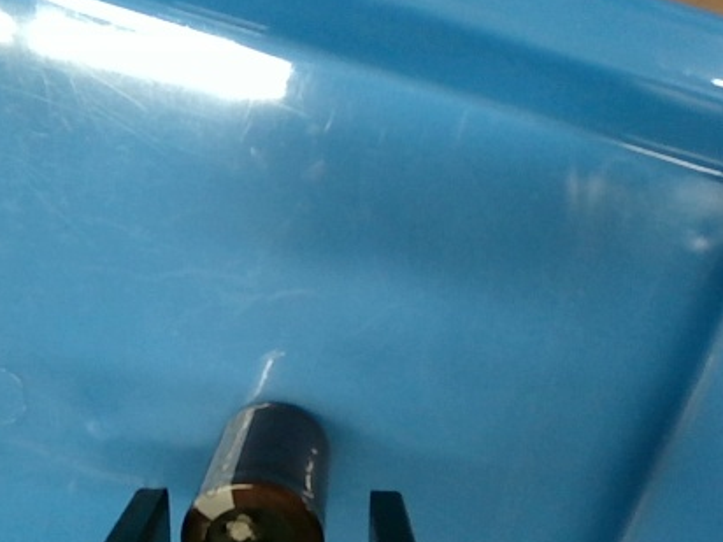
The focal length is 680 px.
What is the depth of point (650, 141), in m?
0.15
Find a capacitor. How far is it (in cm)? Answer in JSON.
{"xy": [251, 507], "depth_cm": 13.8}
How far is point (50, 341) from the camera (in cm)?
17.8
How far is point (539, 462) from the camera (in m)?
0.18
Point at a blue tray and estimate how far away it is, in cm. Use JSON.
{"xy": [532, 93], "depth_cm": 15.0}
